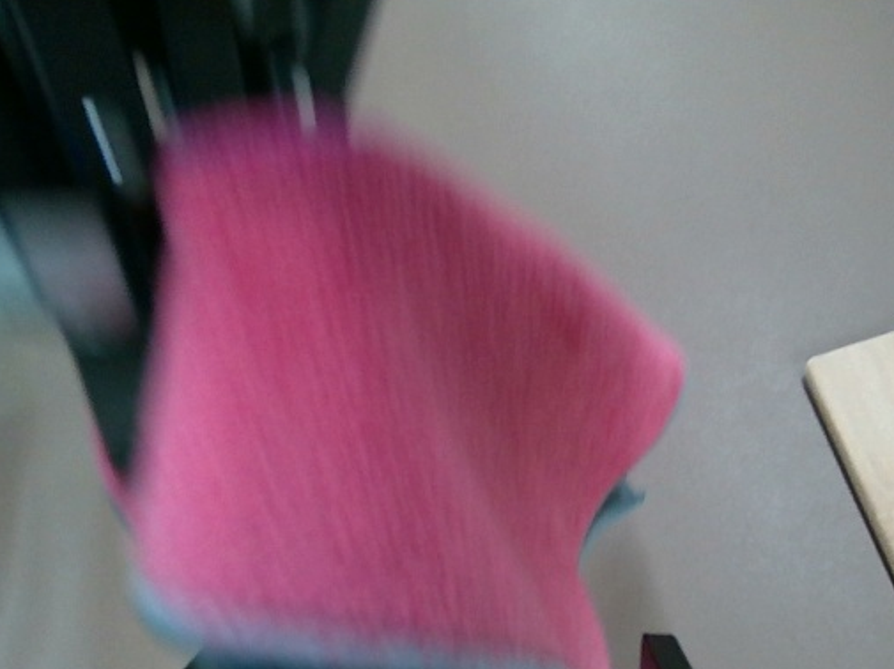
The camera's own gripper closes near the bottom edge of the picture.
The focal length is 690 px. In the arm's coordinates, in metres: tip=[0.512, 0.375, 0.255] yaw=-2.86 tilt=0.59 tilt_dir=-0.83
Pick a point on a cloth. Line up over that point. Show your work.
Cloth: at (400, 399)
Spot straight below the gripper: (453, 650)
Error right in the picture ≈ 0.019 m (measured parallel to the ground, though from here the point appears left of the landing spot)
Error up in the picture ≈ 0.032 m
Picture right, in the arm's axes = (cos(yaw), sin(yaw)) = (cos(-2.86), sin(-2.86)) = (-0.961, -0.278)
Picture up, in the arm's axes = (-sin(yaw), cos(yaw)) = (0.278, -0.961)
Move = error right × picture right + error up × picture up = 0.019 × (-0.961, -0.278) + 0.032 × (0.278, -0.961) = (-0.009, -0.036) m
Target = tip + move = (0.512, 0.375) + (-0.009, -0.036) = (0.503, 0.339) m
Length of the move = √((-0.009)² + (-0.036)²) = 0.037 m
Lined up before moving (within 0.02 m)? 0.037 ≥ 0.02, so no
